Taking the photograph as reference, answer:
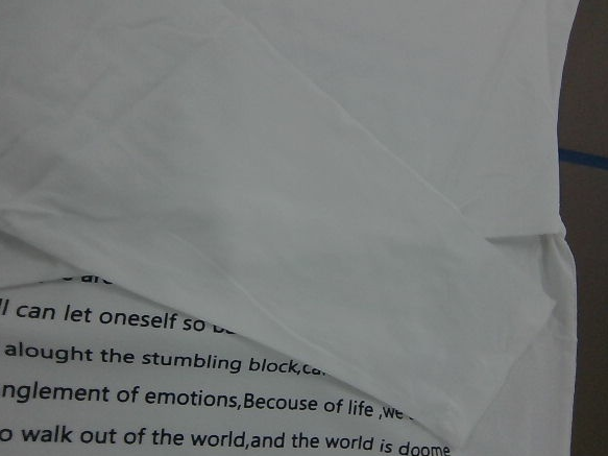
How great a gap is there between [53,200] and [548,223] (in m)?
0.33

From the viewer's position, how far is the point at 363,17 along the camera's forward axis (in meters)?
0.34

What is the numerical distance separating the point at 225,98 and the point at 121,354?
0.16 m

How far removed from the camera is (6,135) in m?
0.27

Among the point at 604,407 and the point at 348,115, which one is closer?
the point at 348,115

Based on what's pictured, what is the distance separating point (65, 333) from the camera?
0.26 metres

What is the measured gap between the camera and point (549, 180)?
1.169 ft

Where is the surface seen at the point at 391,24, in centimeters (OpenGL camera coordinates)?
(6.1, 14.2, -34.0)

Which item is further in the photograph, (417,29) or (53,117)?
(417,29)

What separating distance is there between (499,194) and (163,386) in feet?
0.84

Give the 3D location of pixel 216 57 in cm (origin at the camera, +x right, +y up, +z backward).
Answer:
(-5.5, 10.6, -30.5)

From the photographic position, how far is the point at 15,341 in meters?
0.26

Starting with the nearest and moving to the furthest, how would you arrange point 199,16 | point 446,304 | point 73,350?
point 73,350 < point 199,16 < point 446,304

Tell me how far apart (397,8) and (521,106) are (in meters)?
0.12

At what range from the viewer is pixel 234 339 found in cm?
28.8

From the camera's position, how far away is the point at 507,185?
347mm

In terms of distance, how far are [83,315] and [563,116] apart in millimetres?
367

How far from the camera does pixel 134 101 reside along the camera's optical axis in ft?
0.95

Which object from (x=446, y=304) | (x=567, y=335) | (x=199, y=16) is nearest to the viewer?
(x=199, y=16)

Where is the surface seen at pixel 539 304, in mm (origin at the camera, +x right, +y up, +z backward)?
(170, -55, -347)

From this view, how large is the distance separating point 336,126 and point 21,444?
0.26 metres

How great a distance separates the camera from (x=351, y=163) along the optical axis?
1.050ft

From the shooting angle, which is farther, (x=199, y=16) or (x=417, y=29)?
(x=417, y=29)
